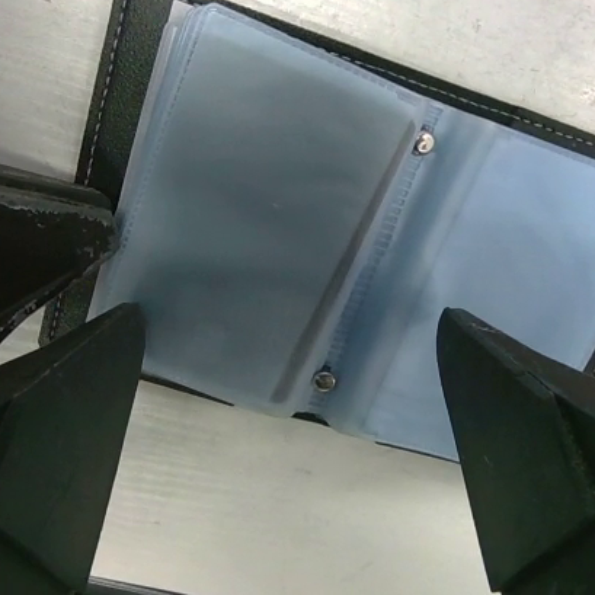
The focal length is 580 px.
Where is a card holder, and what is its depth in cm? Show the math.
Location: (534, 224)
Edge pixels: (289, 414), (414, 72)
Size in pixels = sqrt((414 - 289)**2 + (414 - 72)**2) = 364 px
Real size ~ 10.0 cm
Distance from the camera = focal length * real size / size in pixels = 580 * 10.0 / 364 = 15.9 cm
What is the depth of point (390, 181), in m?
0.144
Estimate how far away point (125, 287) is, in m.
0.147
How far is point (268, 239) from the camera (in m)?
0.144
